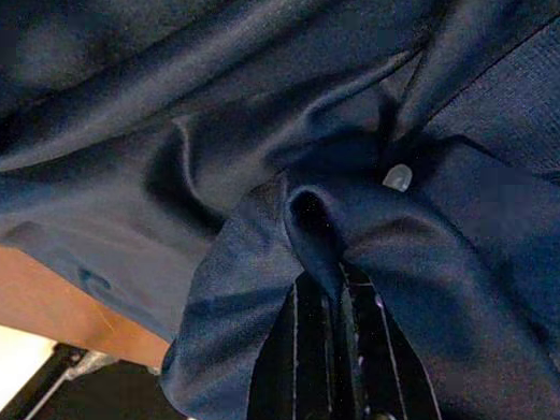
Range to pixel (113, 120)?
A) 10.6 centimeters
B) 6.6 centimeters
A
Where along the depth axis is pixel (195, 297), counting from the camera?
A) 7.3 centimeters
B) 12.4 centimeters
B
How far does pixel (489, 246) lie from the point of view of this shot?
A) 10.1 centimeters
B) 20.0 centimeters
A
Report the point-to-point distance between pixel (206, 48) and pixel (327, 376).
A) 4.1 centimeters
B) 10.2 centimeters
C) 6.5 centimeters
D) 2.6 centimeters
C
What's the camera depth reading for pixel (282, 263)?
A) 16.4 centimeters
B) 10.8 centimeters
B
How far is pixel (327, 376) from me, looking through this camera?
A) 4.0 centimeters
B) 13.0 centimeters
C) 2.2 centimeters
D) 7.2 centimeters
D
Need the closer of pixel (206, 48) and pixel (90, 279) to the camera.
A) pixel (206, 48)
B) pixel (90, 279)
A
